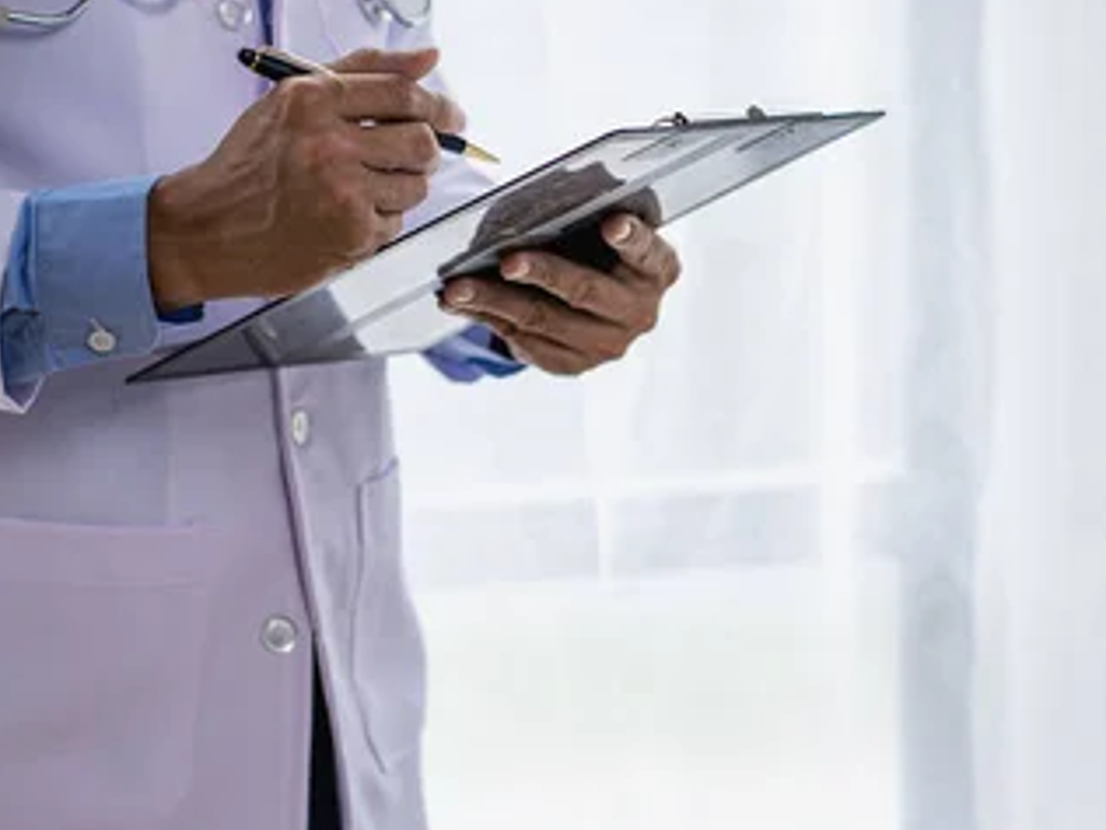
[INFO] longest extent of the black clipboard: 0.34 meters.
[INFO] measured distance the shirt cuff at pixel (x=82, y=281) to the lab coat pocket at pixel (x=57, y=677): 0.18 meters.
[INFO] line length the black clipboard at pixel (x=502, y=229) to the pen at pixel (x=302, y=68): 0.11 meters.
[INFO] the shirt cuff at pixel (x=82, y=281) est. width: 0.08 meters.
